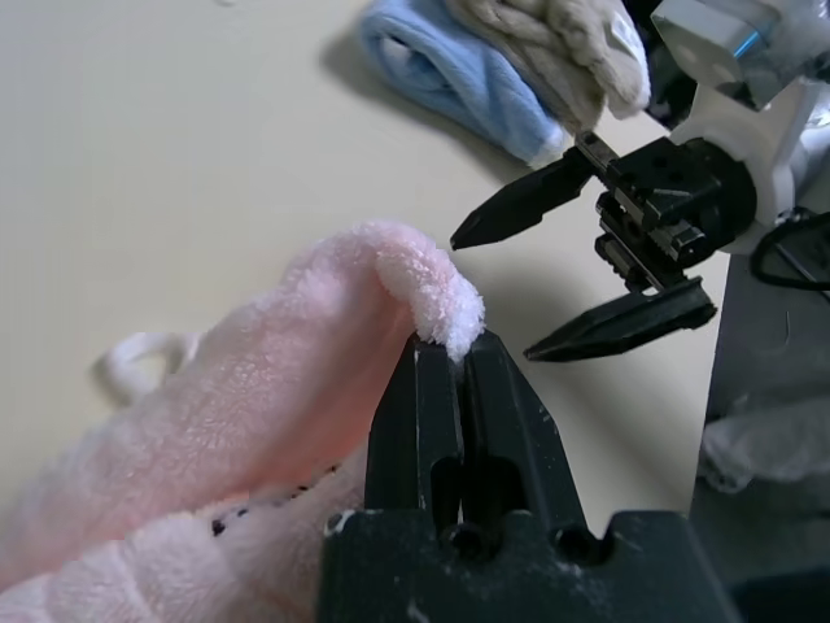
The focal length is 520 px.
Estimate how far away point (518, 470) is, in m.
0.080
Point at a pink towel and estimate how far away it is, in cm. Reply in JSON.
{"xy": [301, 347], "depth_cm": 14.1}
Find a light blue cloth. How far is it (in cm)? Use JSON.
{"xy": [445, 68], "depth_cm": 34.1}
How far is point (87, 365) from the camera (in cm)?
20.0
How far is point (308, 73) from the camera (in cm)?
33.7
